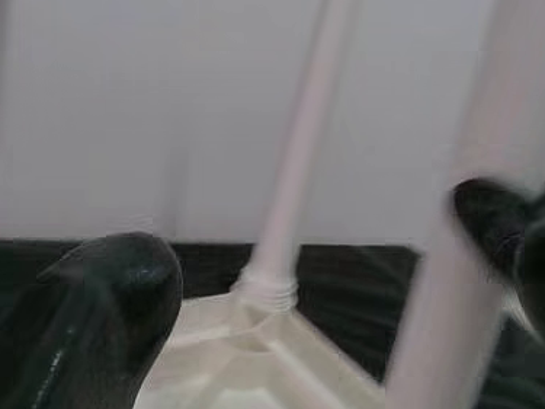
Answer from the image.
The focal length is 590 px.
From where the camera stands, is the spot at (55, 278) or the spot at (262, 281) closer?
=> the spot at (55, 278)
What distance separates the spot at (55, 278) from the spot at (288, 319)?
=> ~414 mm
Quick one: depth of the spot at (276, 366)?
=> ~452 mm
